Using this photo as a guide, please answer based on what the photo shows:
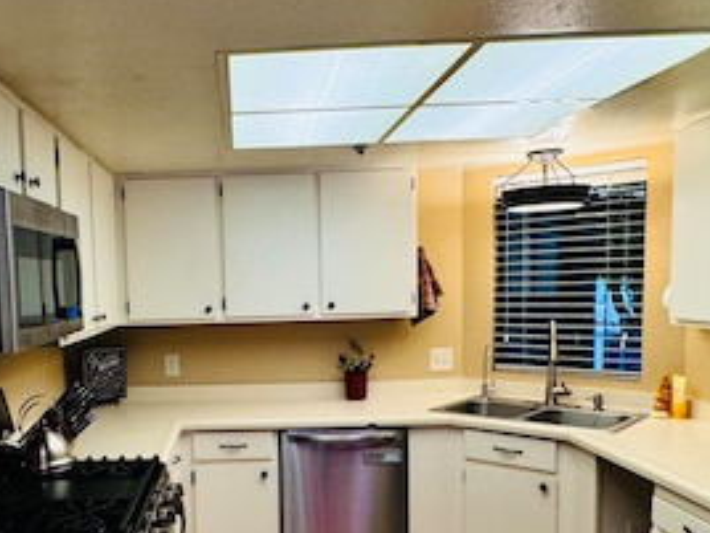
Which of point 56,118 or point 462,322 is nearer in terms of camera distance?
point 56,118

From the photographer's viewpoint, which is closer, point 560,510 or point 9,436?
point 9,436

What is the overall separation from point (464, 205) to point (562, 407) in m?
1.20

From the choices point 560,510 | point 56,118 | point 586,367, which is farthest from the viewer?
point 586,367

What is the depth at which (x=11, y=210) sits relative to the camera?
179cm

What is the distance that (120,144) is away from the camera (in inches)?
114

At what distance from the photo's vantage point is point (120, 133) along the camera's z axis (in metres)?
2.72

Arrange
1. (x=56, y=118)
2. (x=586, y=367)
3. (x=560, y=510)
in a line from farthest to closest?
(x=586, y=367) > (x=560, y=510) > (x=56, y=118)

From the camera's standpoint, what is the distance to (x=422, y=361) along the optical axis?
166 inches

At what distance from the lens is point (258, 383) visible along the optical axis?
408 cm

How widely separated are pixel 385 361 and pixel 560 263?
1032mm

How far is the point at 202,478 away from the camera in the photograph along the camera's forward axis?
11.2 feet

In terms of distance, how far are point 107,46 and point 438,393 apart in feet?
9.59

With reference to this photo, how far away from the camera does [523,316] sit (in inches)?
161

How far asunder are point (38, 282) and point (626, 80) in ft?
6.33

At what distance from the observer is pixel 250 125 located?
2.76 m

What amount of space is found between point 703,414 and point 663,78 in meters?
1.62

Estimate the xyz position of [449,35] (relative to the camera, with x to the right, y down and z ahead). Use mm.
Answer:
(201, -541, 1892)

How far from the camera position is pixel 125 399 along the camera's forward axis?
3.89m

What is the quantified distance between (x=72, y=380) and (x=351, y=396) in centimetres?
154

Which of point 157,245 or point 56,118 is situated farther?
point 157,245

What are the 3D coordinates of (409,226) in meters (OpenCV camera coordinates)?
(0.24, -0.18, 3.92)

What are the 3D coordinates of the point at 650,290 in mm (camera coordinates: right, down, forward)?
(1334, 143, 3754)
